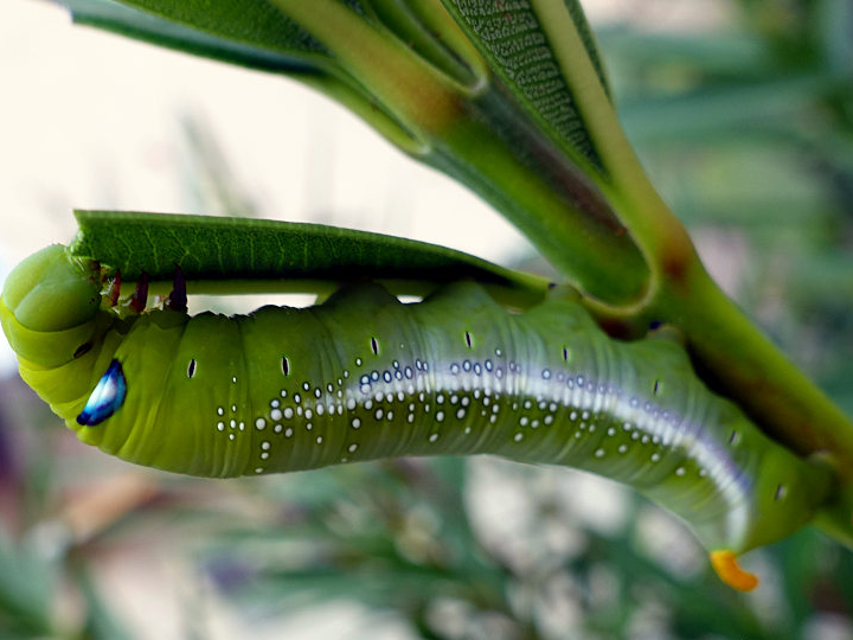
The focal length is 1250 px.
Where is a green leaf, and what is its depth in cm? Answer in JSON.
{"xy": [280, 254], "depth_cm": 11.4}
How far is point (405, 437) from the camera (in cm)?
14.2
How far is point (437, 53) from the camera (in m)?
0.11
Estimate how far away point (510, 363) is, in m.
0.14
